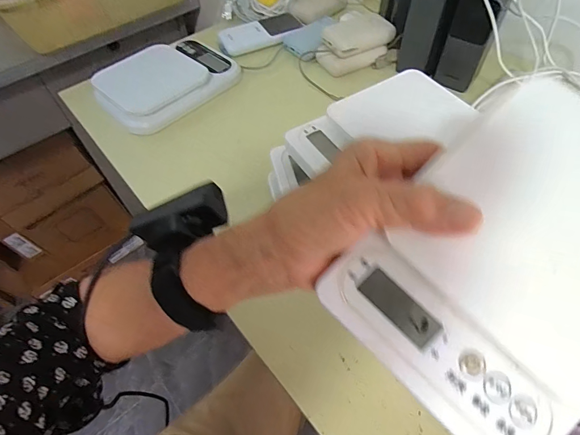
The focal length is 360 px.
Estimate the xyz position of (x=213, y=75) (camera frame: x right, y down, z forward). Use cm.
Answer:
(-11.6, -21.6, 54.6)

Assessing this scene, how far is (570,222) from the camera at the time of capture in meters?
0.174

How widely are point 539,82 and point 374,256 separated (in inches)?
4.98

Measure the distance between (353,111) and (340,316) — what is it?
0.770 ft

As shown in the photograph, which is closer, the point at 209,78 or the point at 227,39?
the point at 209,78

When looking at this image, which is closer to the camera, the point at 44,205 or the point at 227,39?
the point at 227,39

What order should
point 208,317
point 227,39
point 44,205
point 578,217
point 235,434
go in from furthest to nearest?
point 44,205, point 227,39, point 235,434, point 208,317, point 578,217

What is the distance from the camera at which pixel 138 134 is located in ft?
1.644

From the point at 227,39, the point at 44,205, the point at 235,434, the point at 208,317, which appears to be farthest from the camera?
the point at 44,205

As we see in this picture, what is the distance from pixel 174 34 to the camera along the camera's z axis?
805mm

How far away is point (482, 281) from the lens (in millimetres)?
176

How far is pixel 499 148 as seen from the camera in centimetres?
18.4

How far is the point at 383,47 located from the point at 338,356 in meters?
0.465

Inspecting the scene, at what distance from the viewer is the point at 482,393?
180 millimetres

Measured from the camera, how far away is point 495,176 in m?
0.181

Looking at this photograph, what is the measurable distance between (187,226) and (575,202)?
8.95 inches

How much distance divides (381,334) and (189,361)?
945mm

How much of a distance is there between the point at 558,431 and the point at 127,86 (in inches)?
23.59

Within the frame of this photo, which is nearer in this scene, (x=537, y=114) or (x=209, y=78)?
(x=537, y=114)

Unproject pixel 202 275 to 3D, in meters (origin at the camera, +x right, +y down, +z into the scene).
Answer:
(-0.057, 0.038, 0.235)

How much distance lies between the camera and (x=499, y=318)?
172mm

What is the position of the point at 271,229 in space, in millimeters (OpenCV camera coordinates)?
(-10, 7, 192)

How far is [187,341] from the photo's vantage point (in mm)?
1001
